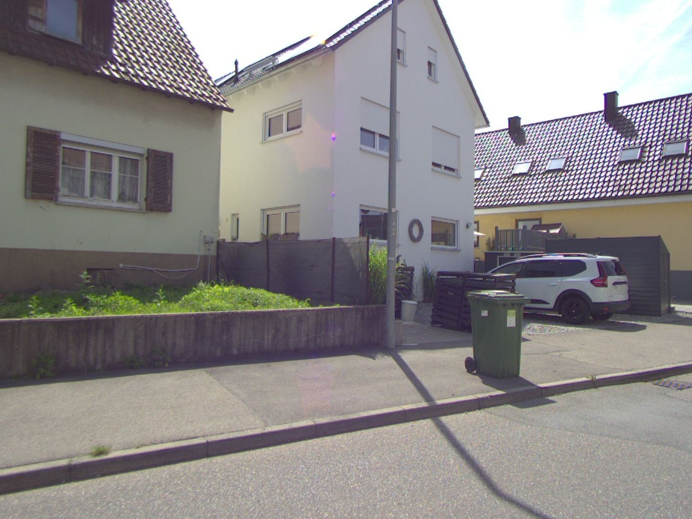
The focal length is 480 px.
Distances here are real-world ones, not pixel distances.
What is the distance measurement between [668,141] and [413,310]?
14.5 meters

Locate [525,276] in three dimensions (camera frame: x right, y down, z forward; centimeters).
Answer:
(468, 44, 1276)

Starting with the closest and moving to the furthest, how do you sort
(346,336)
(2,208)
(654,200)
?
1. (346,336)
2. (2,208)
3. (654,200)

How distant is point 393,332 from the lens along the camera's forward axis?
8.46 metres

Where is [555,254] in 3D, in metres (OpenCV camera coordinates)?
(5.30, -0.13, 12.41)

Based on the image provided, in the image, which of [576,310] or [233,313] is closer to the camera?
[233,313]

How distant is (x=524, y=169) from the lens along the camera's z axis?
22.9 m

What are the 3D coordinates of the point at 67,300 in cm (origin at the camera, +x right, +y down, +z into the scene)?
(-449, 64, 765)

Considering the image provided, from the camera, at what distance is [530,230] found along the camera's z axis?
17.4m

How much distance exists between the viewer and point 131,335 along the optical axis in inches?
250

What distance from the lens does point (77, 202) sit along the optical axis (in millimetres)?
9717

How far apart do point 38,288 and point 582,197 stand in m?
19.2

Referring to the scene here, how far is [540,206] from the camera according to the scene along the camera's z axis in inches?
849

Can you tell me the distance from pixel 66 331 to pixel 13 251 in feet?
12.9

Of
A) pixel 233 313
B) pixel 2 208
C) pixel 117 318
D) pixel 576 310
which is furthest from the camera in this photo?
pixel 576 310

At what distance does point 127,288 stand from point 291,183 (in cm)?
542

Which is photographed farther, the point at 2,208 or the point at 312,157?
the point at 312,157

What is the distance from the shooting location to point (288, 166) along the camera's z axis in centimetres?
1372

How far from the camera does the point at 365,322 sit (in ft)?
26.8

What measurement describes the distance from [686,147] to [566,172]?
14.0 ft

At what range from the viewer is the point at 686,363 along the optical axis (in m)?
7.51

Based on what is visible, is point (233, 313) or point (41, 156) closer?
point (233, 313)

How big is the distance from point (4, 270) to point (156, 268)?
2.90m
